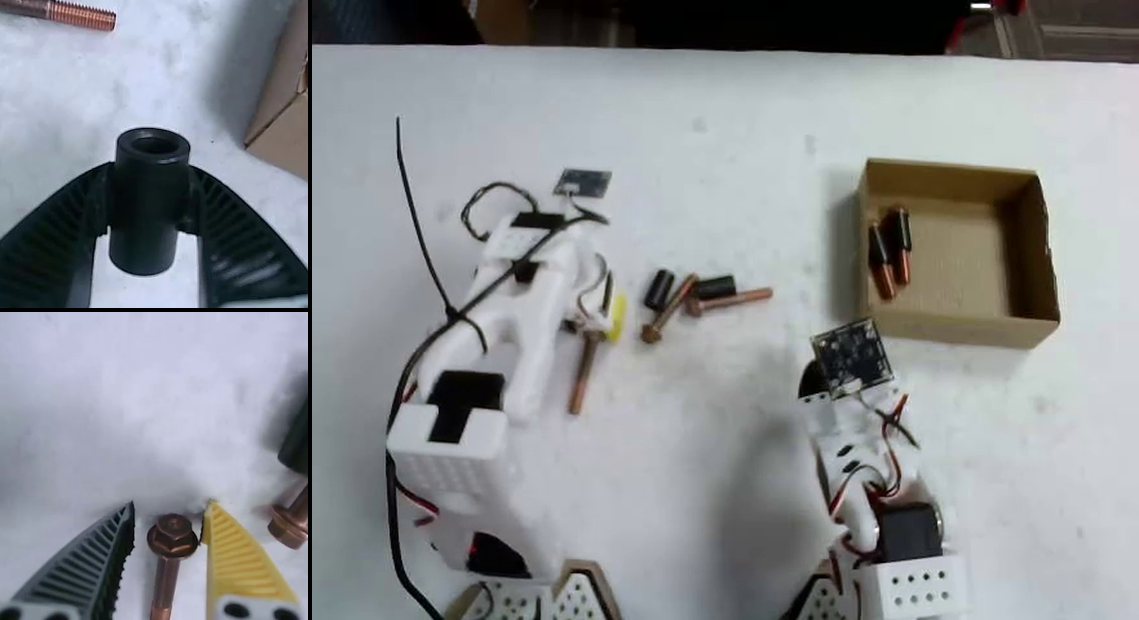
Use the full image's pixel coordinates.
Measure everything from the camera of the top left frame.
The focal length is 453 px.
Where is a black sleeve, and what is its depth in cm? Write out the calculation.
Pixel: (150, 213)
Opposite edges: (153, 128), (153, 275)
Span in pixels = 275 - 128 = 147 px
Actual span: about 4.1 cm
Depth = focal length * actual span / span in pixels = 453 * 4.1 / 147 = 12.6 cm
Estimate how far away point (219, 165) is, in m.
0.19
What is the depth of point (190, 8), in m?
0.22
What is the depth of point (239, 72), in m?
0.21
